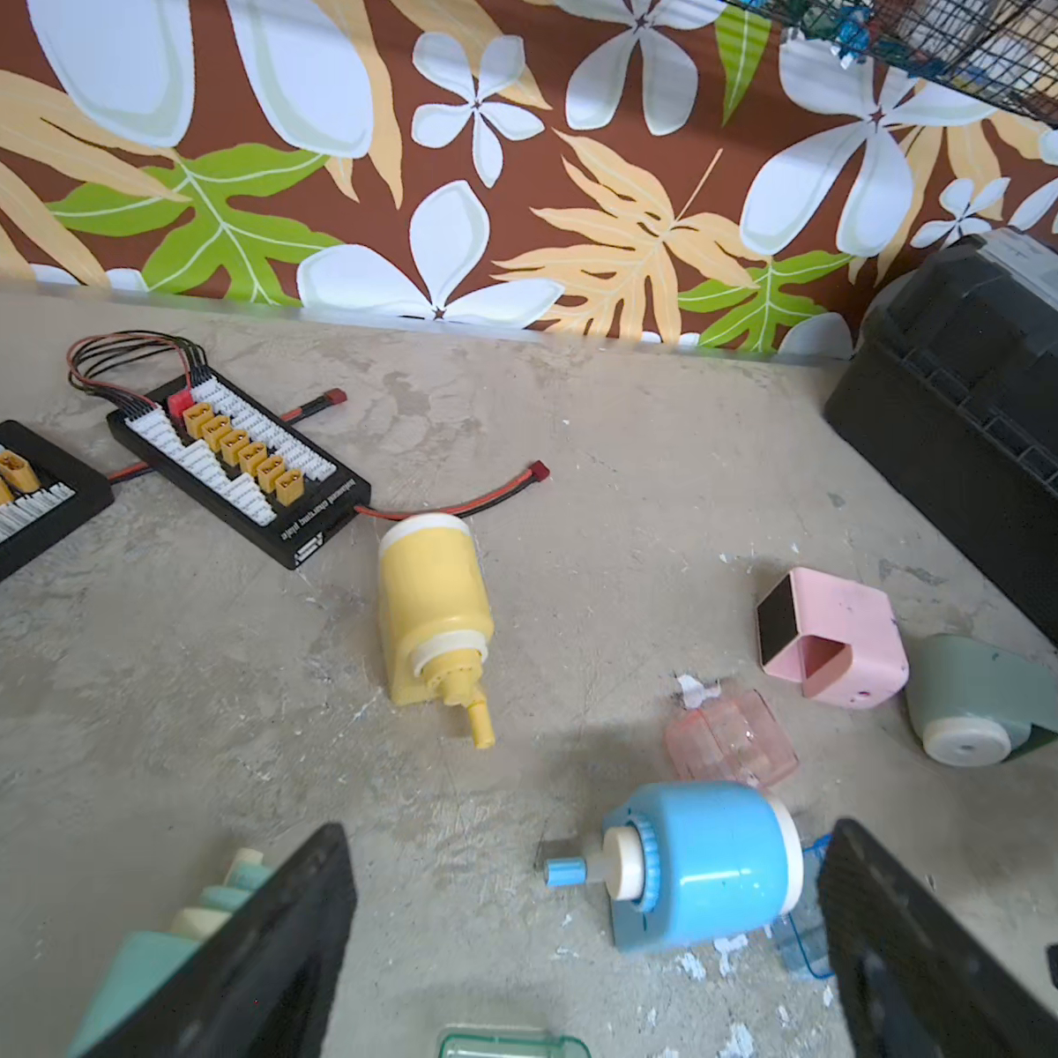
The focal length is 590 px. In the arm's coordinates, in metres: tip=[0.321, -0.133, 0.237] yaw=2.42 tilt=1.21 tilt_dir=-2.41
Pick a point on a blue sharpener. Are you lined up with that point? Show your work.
Blue sharpener: pixel (709, 860)
Where the gripper would land if lowered straight down: (443, 992)
Offset right in the picture ≈ 0.090 m
Offset up in the picture ≈ 0.037 m
Picture right, in the arm's axes = (cos(yaw), sin(yaw)) = (cos(2.42), sin(2.42)) = (-0.751, 0.661)
Picture up, in the arm's axes = (-sin(yaw), cos(yaw)) = (-0.661, -0.751)
Move = offset right * picture right + offset up * picture up = 0.090 * (-0.751, 0.661) + 0.037 * (-0.661, -0.751) = (-0.092, 0.032) m
Target = tip + move = (0.321, -0.133) + (-0.092, 0.032) = (0.229, -0.101) m
Length of the move = sqrt((-0.092)^2 + 0.032^2) = 0.097 m
Lined up (within 0.02 m)? 0.097 >= 0.02, so no
